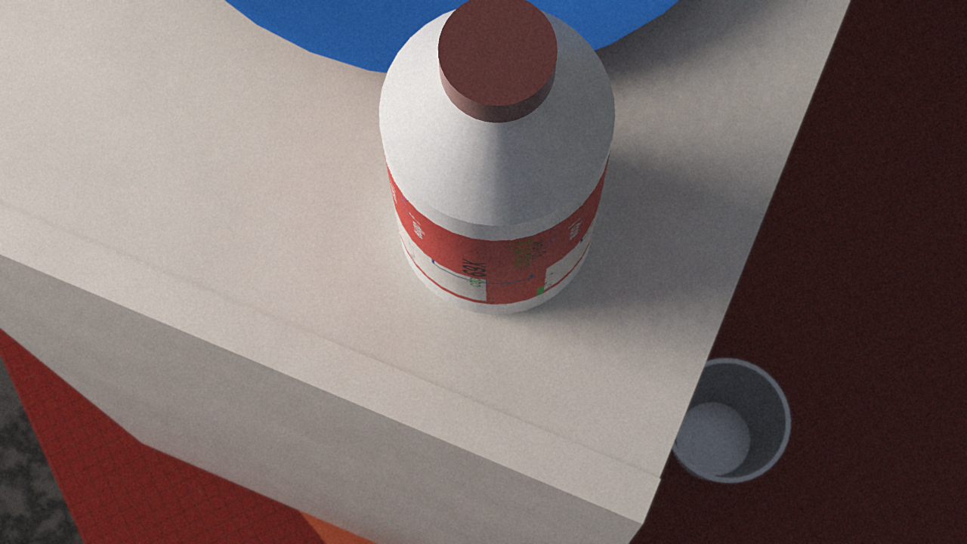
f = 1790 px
[request] How far back from the lens is point 778,431? Reply in plain English.
[reply] The depth is 1.108 m.
[request] How far back from the lens is point 736,403? Reply in plain English.
[reply] The depth is 1.161 m.
[request] How far back from the lens is the cup located at 733,423? Reply in plain English.
[reply] The depth is 1.169 m.
[request] How far back from the lens is the bottle located at 496,153? Reply in plain English.
[reply] The depth is 0.469 m.
[request] How far back from the lens is point 172,455? Reply in plain English.
[reply] The depth is 1.168 m.
